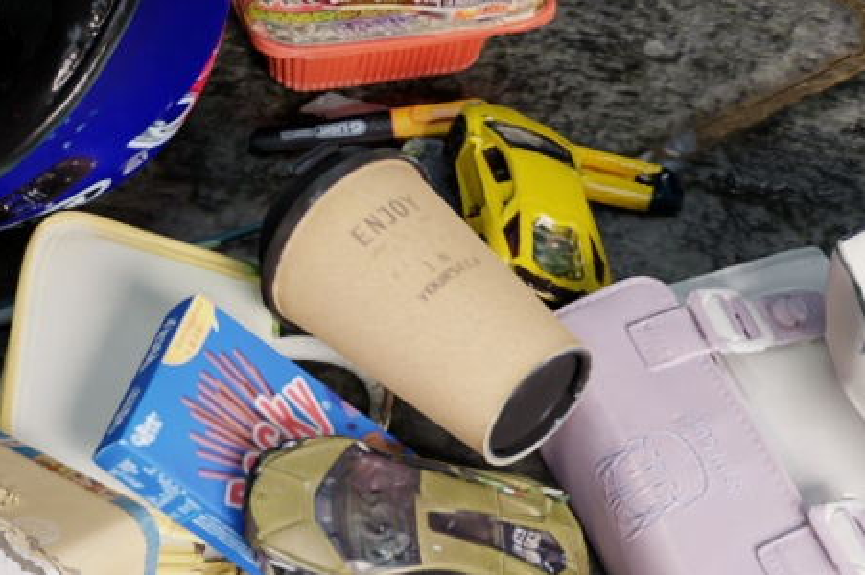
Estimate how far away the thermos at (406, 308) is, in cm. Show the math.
Edge pixels: (281, 194), (577, 401)
Real size across the view ≈ 15.2 cm
Size in pixels = √((577 − 281)² + (401 − 194)²) = 361 px
Focal length ≈ 1760 px
Depth = focal length × real size / size in pixels = 1760 × 15.2 / 361 = 74.1 cm
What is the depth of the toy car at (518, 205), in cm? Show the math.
Edge pixels: (491, 104), (556, 308)
Real size across the view ≈ 10.1 cm
Size in pixels = √((556 − 491)² + (308 − 104)²) = 214 px
Depth = focal length × real size / size in pixels = 1760 × 10.1 / 214 = 83.1 cm
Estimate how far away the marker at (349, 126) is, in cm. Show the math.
Edge pixels: (251, 136), (460, 114)
Real size across the view ≈ 10.8 cm
Size in pixels = √((460 − 251)² + (136 − 114)²) = 210 px
Depth = focal length × real size / size in pixels = 1760 × 10.8 / 210 = 90.5 cm
